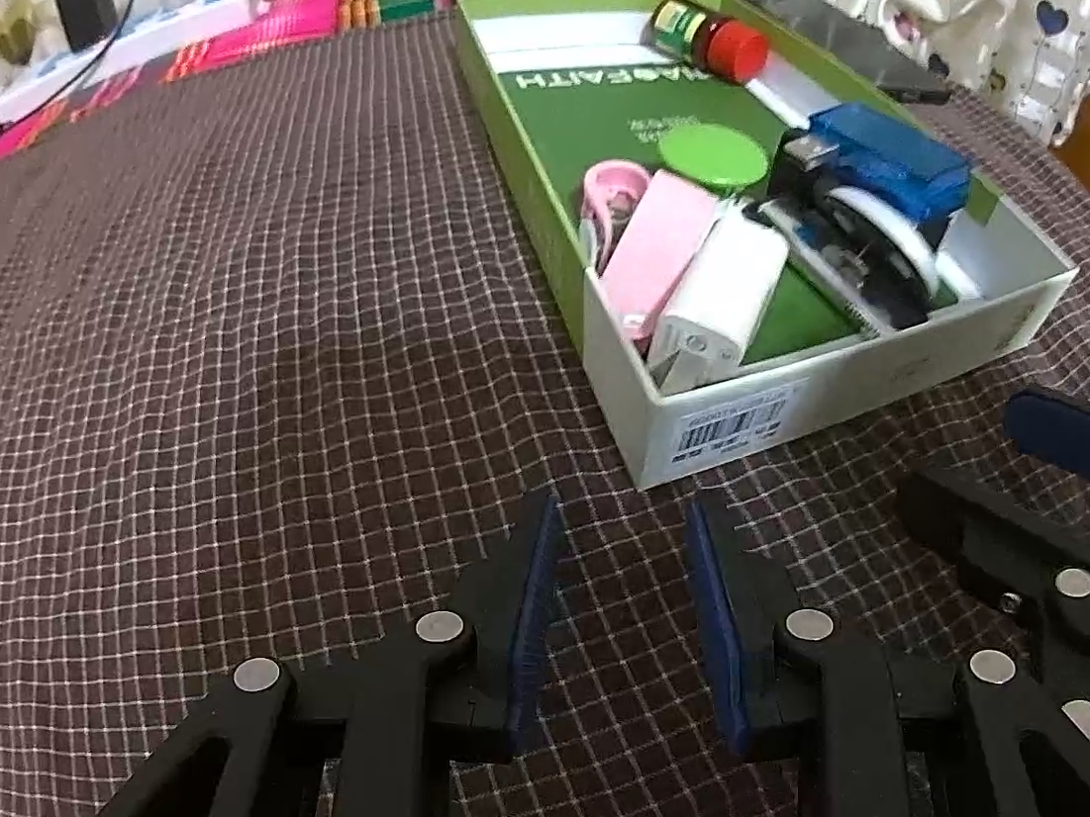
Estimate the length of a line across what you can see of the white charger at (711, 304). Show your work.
True size ≈ 1.9 cm
Opposite edges: (677, 287), (756, 327)
Size in pixels = √((756 - 677)² + (327 - 287)²) = 89 px
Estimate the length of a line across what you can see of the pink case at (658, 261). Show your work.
True size ≈ 1.7 cm
Opposite edges: (619, 239), (682, 274)
Size in pixels = √((682 - 619)² + (274 - 239)²) = 72 px
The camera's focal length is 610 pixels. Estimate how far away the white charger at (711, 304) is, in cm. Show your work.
Distance from the camera = focal length × true size / size in pixels = 610 × 1.9 / 89 = 13.0 cm
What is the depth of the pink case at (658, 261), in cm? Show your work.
Distance from the camera = focal length × true size / size in pixels = 610 × 1.7 / 72 = 14.4 cm
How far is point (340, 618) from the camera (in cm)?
10.9
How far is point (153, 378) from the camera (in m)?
0.143
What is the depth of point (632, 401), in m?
0.118
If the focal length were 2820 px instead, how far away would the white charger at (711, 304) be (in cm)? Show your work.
Distance from the camera = focal length × true size / size in pixels = 2820 × 1.9 / 89 = 60.2 cm
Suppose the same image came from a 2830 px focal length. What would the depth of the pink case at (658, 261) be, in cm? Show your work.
Distance from the camera = focal length × true size / size in pixels = 2830 × 1.7 / 72 = 66.8 cm
